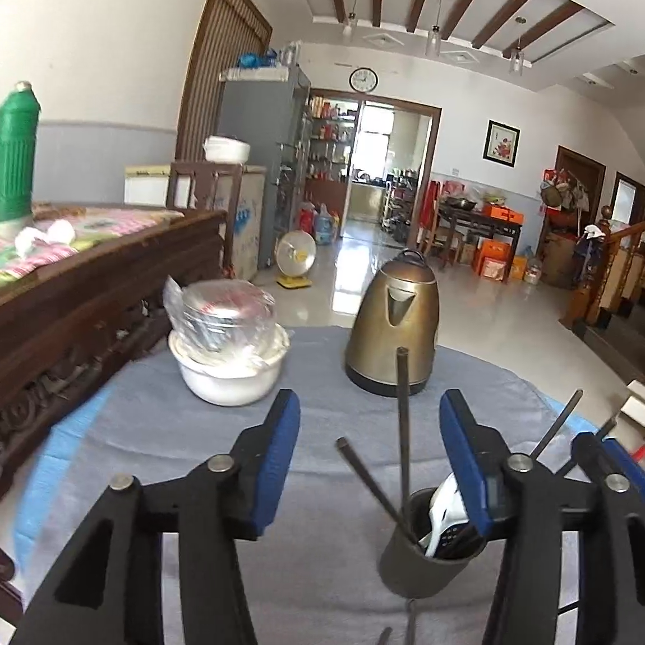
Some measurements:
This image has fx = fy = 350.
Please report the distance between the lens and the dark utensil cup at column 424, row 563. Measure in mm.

207 millimetres.

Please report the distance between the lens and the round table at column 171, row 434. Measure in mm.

364 millimetres.

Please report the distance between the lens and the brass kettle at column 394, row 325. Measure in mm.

516 millimetres.

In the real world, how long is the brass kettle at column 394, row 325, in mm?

231 millimetres.

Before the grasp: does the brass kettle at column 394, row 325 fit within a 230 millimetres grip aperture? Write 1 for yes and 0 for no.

1

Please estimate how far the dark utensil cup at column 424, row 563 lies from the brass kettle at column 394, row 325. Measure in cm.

35 centimetres.

